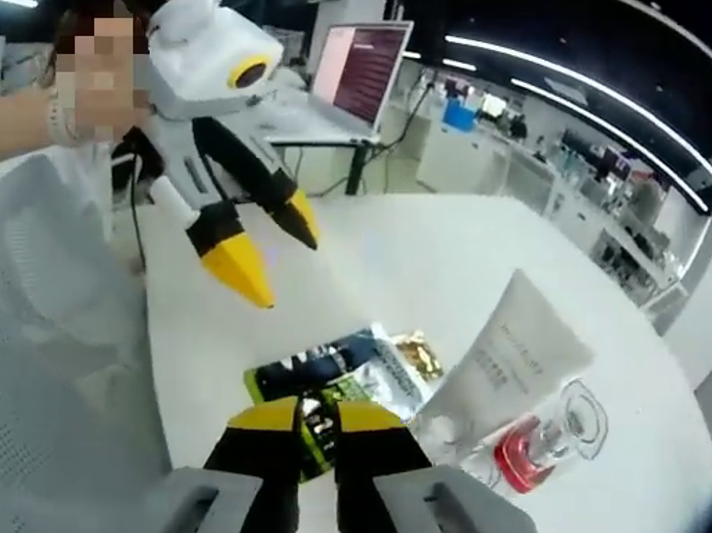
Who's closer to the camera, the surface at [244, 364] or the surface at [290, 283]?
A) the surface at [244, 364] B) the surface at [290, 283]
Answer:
A
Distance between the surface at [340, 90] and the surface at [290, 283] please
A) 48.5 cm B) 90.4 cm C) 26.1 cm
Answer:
A
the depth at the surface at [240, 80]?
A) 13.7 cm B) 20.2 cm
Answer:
A
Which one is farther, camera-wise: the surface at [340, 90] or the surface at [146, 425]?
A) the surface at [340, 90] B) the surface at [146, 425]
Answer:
A
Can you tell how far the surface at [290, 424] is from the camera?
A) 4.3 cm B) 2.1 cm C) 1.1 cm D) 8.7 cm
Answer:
D
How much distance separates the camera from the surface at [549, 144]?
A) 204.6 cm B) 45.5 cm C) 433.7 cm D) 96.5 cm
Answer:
C
